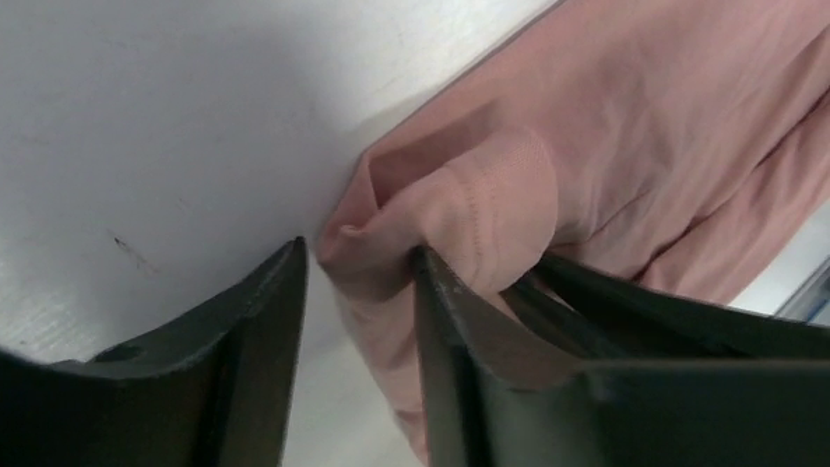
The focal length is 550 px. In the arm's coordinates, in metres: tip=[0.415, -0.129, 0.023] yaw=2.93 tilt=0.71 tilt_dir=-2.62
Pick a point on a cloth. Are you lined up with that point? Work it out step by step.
Cloth: pixel (642, 137)
Going straight down, the gripper lands at: (359, 255)
Error right in the image ≈ 0.120 m
Error up in the image ≈ 0.012 m
Image right, in the arm's axes = (cos(yaw), sin(yaw)) = (cos(2.93), sin(2.93)) = (-0.978, 0.210)
Image up, in the arm's axes = (-sin(yaw), cos(yaw)) = (-0.210, -0.978)
Move = error right × image right + error up × image up = 0.120 × (-0.978, 0.210) + 0.012 × (-0.210, -0.978) = (-0.120, 0.013) m
New position = tip + move = (0.415, -0.129) + (-0.120, 0.013) = (0.295, -0.116) m
Distance to move = √((-0.120)² + 0.013²) = 0.121 m
Lined up (within 0.02 m)? 0.121 ≥ 0.02, so no
